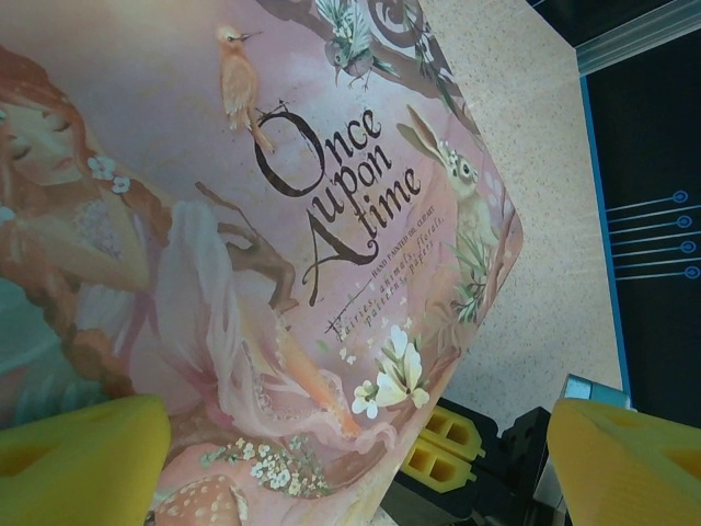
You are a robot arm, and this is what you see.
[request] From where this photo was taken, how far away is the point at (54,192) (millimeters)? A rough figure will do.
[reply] 93
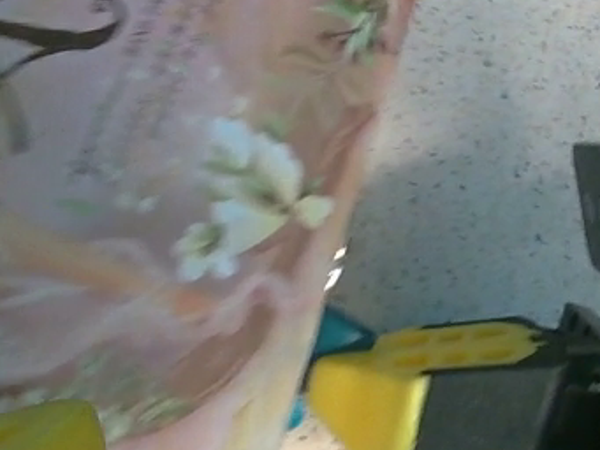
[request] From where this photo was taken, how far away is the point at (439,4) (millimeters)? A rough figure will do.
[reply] 298
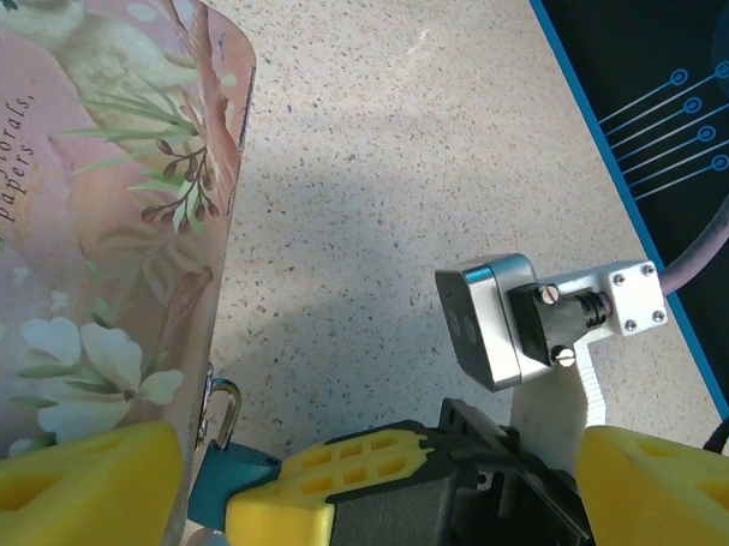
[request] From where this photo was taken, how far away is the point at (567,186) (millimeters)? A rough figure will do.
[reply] 470
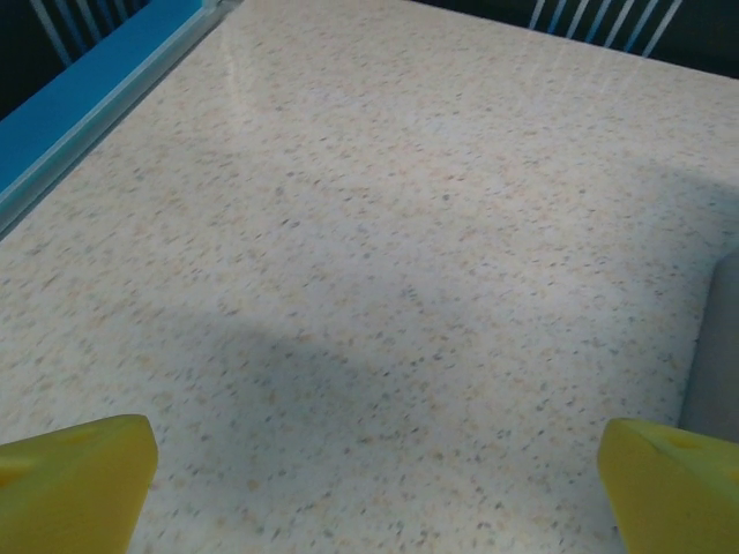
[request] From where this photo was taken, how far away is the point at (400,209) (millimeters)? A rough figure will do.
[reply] 277
